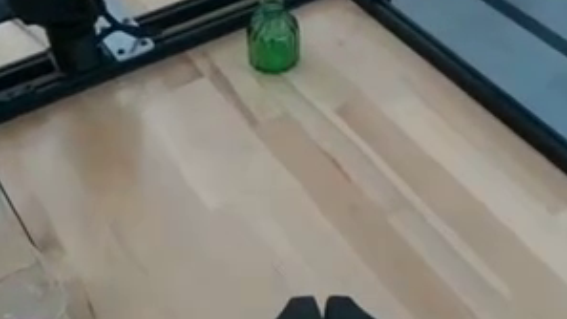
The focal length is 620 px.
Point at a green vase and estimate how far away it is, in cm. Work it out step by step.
Pixel: (273, 33)
Opposite edges: (247, 35), (298, 35)
Size in pixels = 298 - 247 = 51 px
Physical size ~ 6.1 cm
Depth = focal length * physical size / size in pixels = 620 * 6.1 / 51 = 74.2 cm
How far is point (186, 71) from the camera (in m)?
0.768
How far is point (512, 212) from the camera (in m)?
0.610
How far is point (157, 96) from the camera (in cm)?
74.0
